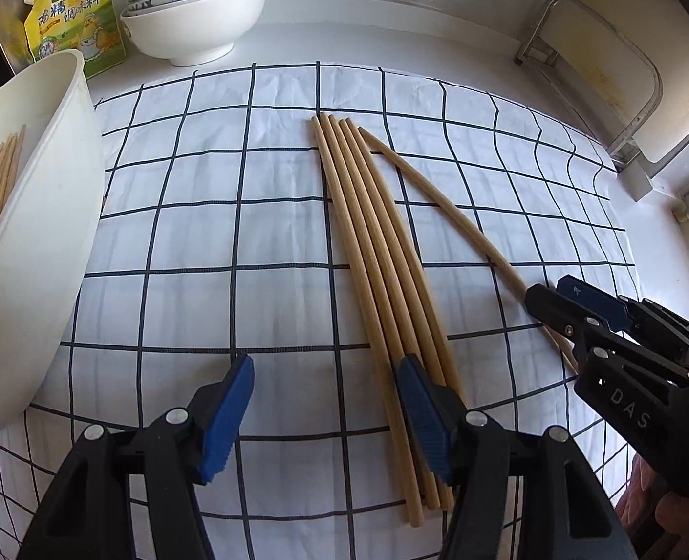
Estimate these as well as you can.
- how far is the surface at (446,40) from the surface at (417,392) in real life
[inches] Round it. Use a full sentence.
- The surface at (417,392) and the surface at (446,40) sit about 17 inches from each other.
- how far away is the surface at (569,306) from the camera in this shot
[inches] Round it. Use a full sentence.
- The distance between the lens and the surface at (569,306) is 5 inches.
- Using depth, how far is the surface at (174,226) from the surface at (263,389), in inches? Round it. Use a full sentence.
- Going straight from the surface at (174,226) to the surface at (263,389) covers 4 inches.
